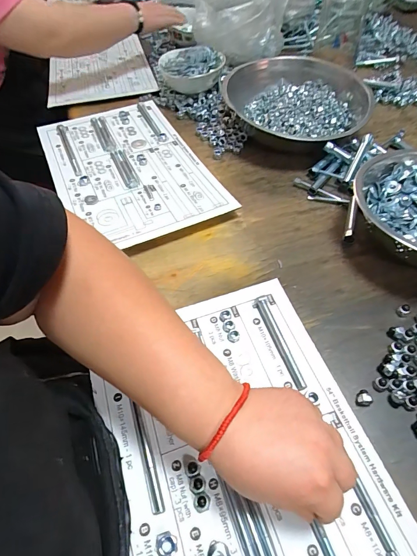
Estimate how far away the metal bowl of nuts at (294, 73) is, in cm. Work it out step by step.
Edges: (220, 92), (373, 99)
True size ~ 28.1 cm
Apparent size = sqrt((373 - 220)**2 + (99 - 92)**2) = 153 px
Focal length ~ 340 px
Distance = focal length * true size / apparent size = 340 * 28.1 / 153 = 62.4 cm
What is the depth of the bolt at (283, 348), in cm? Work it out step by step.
Edges: (259, 297), (299, 390)
True size ~ 11.2 cm
Apparent size = sqrt((299 - 259)**2 + (390 - 297)**2) = 101 px
Distance = focal length * true size / apparent size = 340 * 11.2 / 101 = 37.7 cm
